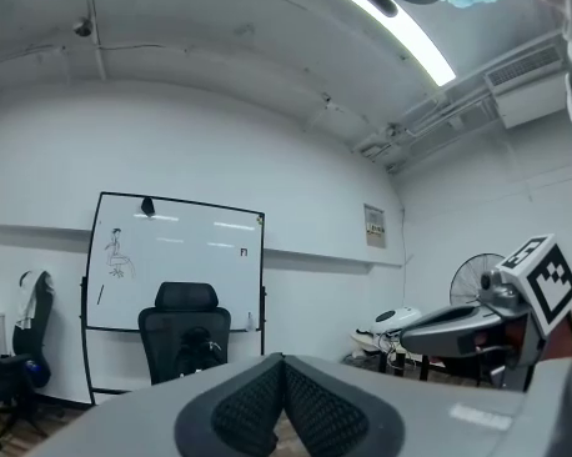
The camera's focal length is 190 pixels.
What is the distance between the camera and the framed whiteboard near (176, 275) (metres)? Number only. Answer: 1.08
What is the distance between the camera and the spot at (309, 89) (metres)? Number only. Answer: 1.79
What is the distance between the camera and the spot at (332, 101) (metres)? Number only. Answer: 1.86
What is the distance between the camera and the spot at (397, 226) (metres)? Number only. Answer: 2.62
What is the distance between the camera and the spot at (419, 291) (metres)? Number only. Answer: 2.19
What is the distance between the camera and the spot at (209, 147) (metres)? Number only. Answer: 1.57
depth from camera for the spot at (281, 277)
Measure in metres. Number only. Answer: 1.71
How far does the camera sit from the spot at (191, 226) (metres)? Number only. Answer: 1.21
